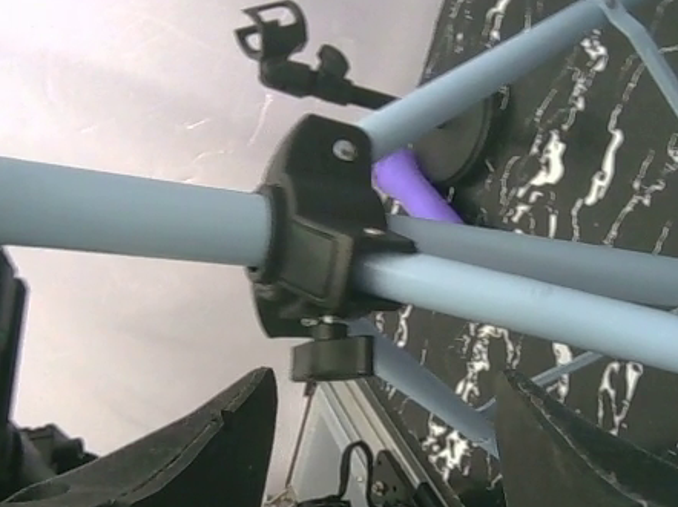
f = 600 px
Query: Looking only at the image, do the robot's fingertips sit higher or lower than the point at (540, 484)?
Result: higher
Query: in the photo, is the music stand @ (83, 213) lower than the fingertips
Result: no
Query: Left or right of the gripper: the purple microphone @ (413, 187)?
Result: right
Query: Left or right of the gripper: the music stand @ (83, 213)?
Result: left
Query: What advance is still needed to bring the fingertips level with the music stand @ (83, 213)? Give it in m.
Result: about 0.018 m
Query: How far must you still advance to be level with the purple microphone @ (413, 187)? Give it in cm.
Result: about 36.3 cm
